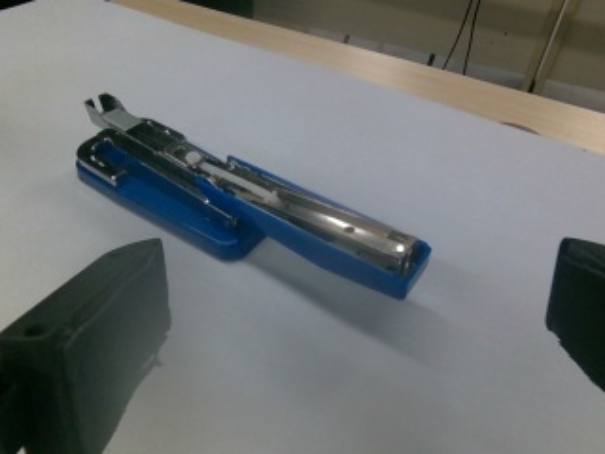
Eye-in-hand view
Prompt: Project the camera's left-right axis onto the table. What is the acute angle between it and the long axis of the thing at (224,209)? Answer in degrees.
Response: approx. 37 deg

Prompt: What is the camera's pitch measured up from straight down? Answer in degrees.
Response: approx. 44 deg

